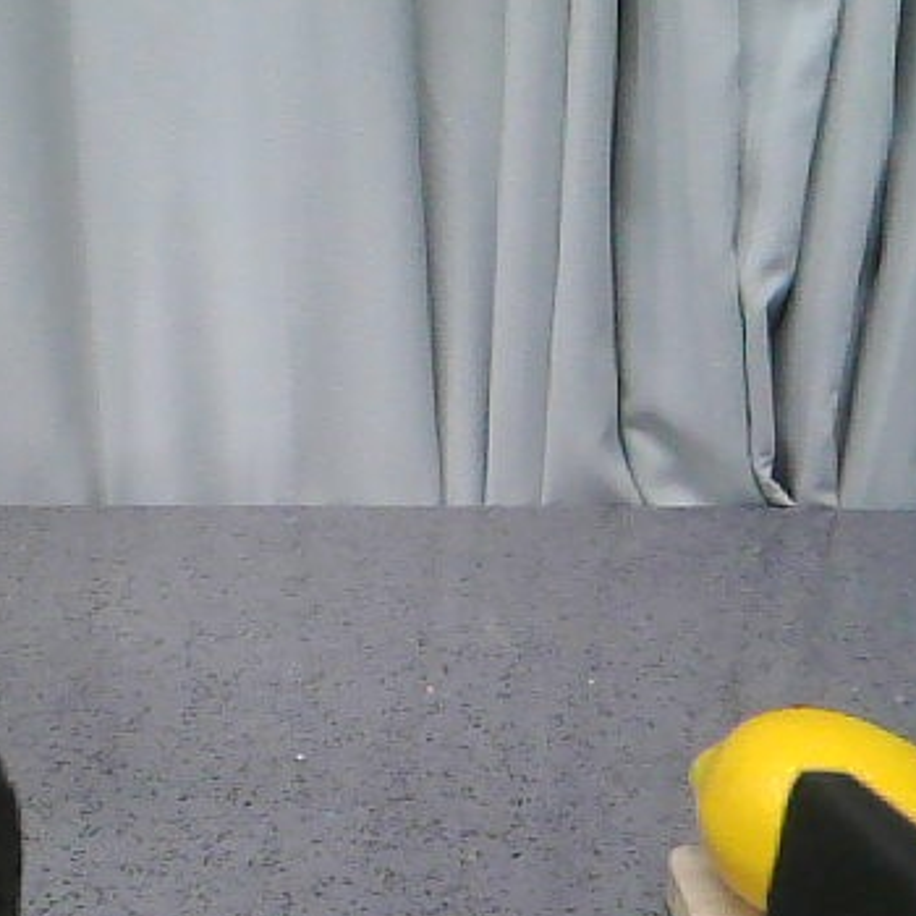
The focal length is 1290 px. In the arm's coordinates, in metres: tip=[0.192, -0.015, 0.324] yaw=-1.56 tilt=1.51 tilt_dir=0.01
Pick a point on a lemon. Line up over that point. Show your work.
Lemon: pixel (747, 773)
Spot straight below the gripper: below the image
Error right in the image ~ 0.108 m
Error up in the image ~ 0.227 m
Image right, in the arm's axes = (cos(yaw), sin(yaw)) = (cos(-1.56), sin(-1.56)) = (0.011, -1.000)
Image up, in the arm's axes = (-sin(yaw), cos(yaw)) = (1.000, 0.011)
Move = error right * image right + error up * image up = 0.108 * (0.011, -1.000) + 0.227 * (1.000, 0.011) = (0.228, -0.106) m
Goal = tip + move = (0.192, -0.015) + (0.228, -0.106) = (0.420, -0.121) m
Distance to move = sqrt(0.228**2 + (-0.106)**2) = 0.251 m
Already lined up (within 0.02 m)? 0.251 >= 0.02, so no
